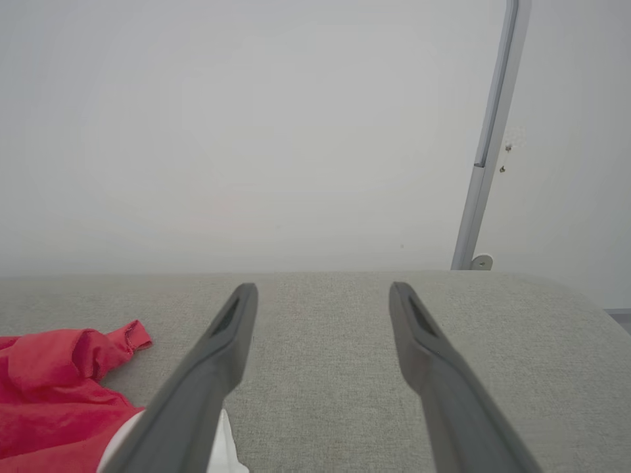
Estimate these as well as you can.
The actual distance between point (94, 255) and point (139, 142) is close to 24.8 cm.
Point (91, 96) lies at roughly 47.4 cm from the camera.
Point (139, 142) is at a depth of 51.1 cm.
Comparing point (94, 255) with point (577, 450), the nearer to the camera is point (577, 450).
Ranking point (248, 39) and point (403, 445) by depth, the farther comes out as point (248, 39).
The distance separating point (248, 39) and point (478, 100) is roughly 36.5 cm.
